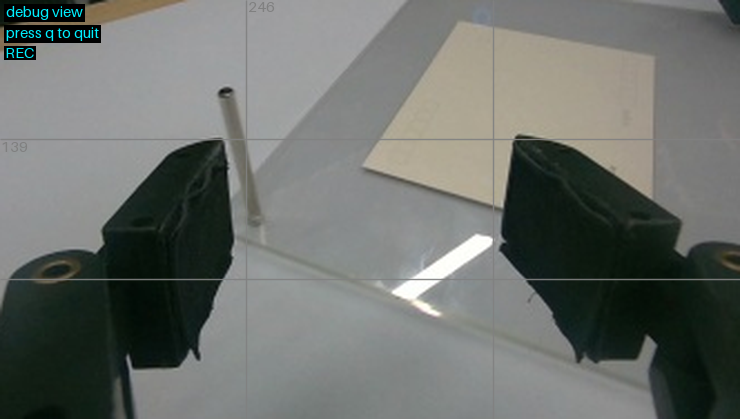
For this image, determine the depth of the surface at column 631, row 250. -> approx. 7.7 cm
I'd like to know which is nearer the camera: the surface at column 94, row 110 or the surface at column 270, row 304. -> the surface at column 270, row 304
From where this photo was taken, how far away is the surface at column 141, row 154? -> approx. 25.0 cm
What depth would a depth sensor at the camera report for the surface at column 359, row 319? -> approx. 18.5 cm
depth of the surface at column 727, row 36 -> approx. 36.2 cm
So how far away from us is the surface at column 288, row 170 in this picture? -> approx. 24.5 cm
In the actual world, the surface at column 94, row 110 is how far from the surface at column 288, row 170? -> approx. 13.4 cm
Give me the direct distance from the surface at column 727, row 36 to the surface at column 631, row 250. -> approx. 38.3 cm
